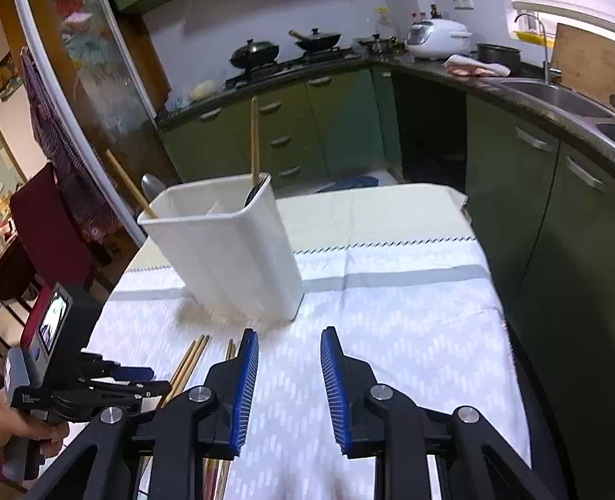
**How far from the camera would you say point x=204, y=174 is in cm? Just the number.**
174.5

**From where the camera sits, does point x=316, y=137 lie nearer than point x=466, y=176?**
No.

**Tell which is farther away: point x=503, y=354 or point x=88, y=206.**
point x=88, y=206

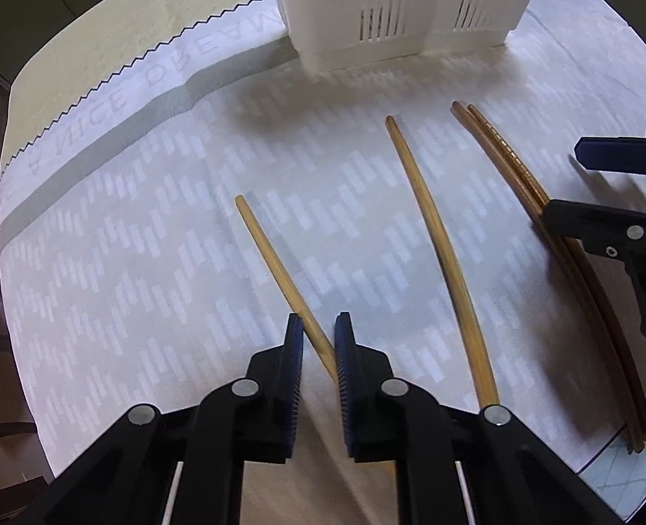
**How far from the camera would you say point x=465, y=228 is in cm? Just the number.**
13.6

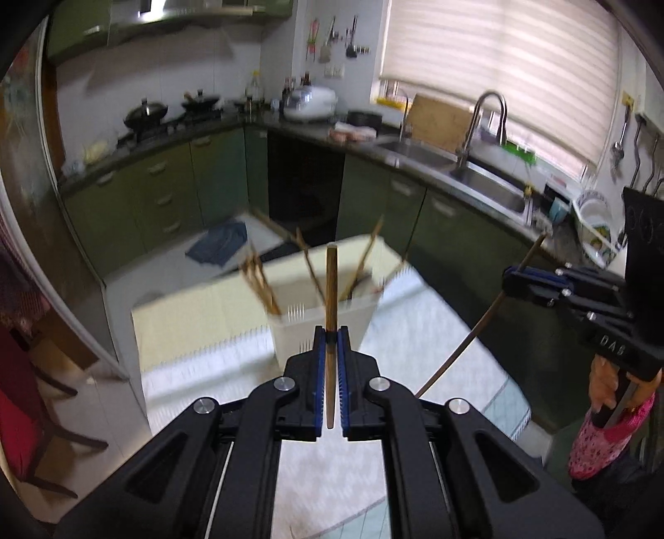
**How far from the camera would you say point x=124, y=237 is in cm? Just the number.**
124.2

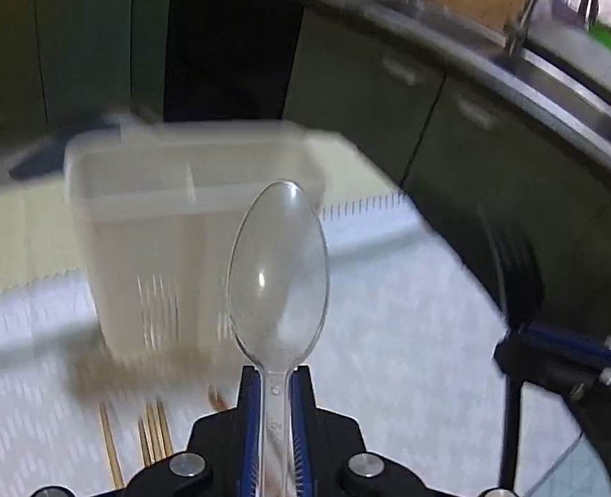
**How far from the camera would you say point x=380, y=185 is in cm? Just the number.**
53.9

